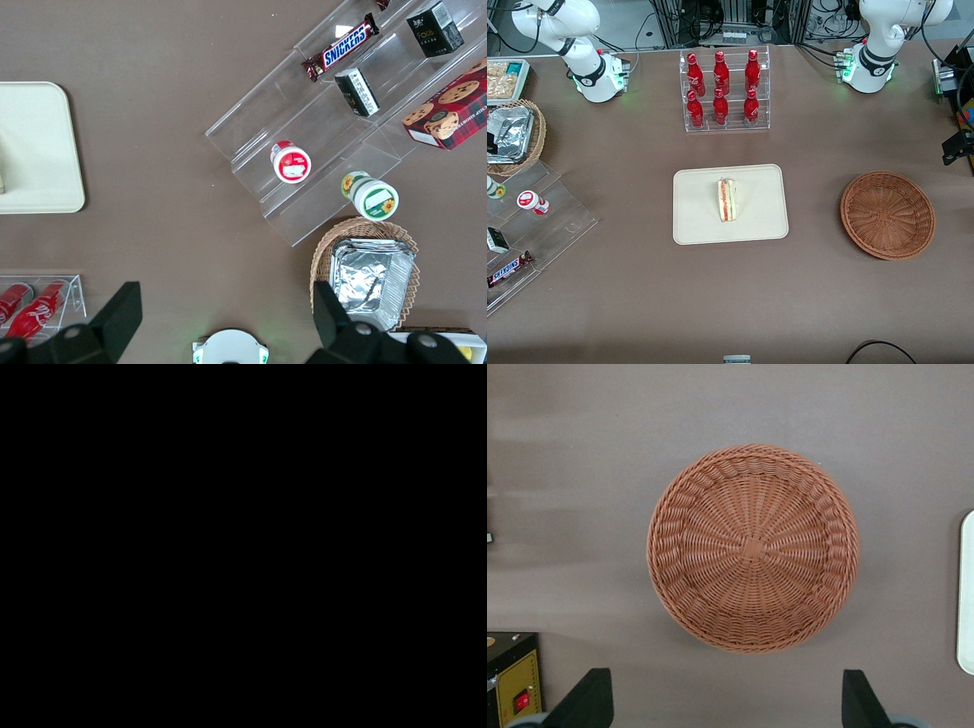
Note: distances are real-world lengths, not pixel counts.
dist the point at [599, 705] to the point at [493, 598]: 0.602 metres.
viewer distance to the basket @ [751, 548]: 0.580 metres.
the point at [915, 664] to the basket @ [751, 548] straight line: 0.323 metres.
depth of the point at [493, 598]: 0.645 metres.
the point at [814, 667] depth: 0.614 metres.
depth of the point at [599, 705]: 0.140 metres.
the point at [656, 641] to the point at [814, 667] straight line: 0.256 metres.
